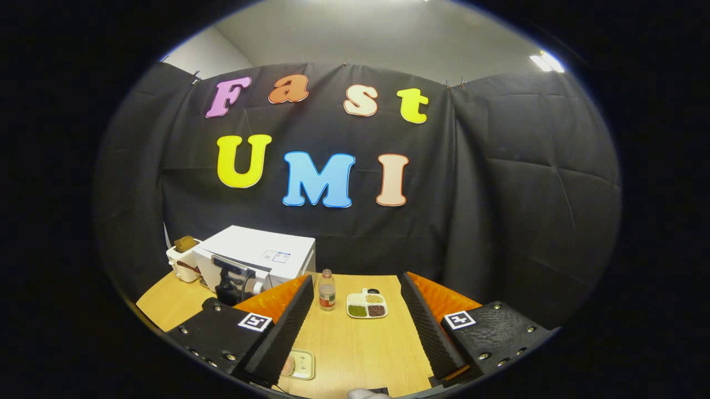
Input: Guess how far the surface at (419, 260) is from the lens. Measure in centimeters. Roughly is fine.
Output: 90 cm
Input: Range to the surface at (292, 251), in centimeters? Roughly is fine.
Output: 54 cm
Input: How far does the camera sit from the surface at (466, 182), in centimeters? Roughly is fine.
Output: 71 cm
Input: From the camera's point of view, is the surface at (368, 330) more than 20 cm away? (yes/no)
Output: yes
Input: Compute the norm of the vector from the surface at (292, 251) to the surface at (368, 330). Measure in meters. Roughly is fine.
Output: 0.40 m
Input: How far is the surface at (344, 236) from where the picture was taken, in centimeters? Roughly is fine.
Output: 86 cm
